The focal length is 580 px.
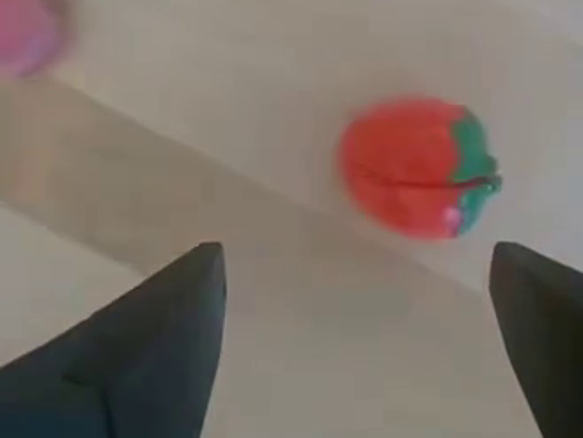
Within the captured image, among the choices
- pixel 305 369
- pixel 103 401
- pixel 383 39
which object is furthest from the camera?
pixel 305 369

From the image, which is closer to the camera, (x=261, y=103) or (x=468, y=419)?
(x=261, y=103)

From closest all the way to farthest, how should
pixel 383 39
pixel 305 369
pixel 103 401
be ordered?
pixel 103 401 < pixel 383 39 < pixel 305 369

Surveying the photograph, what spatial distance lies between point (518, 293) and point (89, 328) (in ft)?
0.22

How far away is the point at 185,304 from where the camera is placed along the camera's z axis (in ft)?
0.29

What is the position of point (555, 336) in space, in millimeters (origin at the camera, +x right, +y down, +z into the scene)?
(38, 17, 83)

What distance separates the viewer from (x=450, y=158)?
0.16 m

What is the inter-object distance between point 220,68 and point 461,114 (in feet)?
0.27

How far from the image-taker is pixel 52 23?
18.7cm

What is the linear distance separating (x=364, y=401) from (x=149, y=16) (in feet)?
0.52

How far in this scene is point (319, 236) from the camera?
20.7 centimetres

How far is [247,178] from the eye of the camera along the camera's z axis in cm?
20.3

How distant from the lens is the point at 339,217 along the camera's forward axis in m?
0.21

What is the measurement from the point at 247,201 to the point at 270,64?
0.05 m

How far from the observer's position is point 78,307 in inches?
8.30

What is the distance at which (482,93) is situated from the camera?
0.649 ft

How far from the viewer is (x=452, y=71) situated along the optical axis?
197mm

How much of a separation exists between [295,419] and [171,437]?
5.58 inches

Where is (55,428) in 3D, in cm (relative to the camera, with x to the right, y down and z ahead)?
(-2.2, 1.9, 5.5)

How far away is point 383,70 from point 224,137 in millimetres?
61

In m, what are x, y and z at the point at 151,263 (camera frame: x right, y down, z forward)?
(-0.050, 0.016, 0.208)

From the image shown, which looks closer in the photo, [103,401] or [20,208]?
[103,401]

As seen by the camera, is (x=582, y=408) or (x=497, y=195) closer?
(x=582, y=408)
